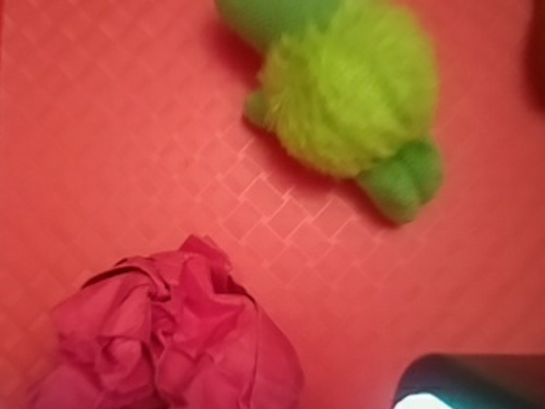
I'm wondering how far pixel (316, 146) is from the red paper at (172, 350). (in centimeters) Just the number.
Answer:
5.6
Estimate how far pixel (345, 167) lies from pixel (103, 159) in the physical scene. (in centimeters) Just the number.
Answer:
6.4
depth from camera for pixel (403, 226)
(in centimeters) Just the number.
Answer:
14.8
